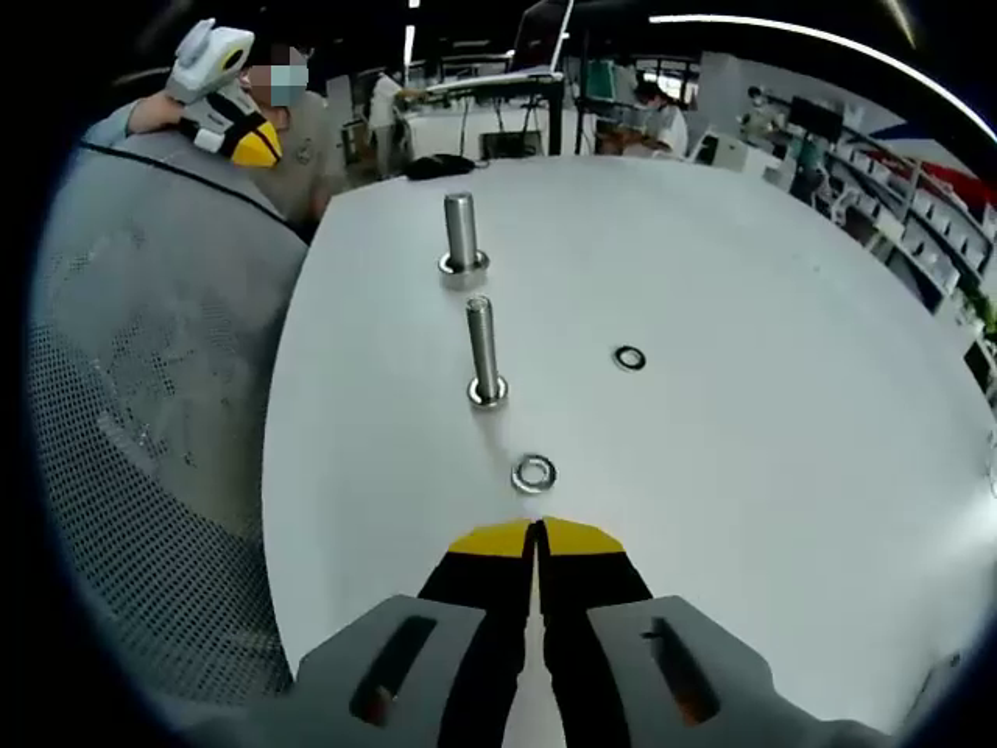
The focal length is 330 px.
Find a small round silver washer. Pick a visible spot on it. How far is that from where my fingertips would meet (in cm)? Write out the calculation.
Where the fingertips would meet: pixel (546, 508), depth ~ 12.8 cm
Small round silver washer: pixel (524, 482), depth ~ 13.9 cm
Forward = object depth - fingertip depth = 13.9 - 12.8 = 1.1 cm
Right of the fingertips ~ -0.9 cm
Down from the fingertips ~ -0.8 cm
Total distance = sqrt(forward**2 + right**2 + down**2) = sqrt(1.1**2 + (-0.9)**2 + (-0.8)**2) = 1.6 cm
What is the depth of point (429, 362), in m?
0.187
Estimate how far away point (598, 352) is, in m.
0.191
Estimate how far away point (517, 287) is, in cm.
23.5
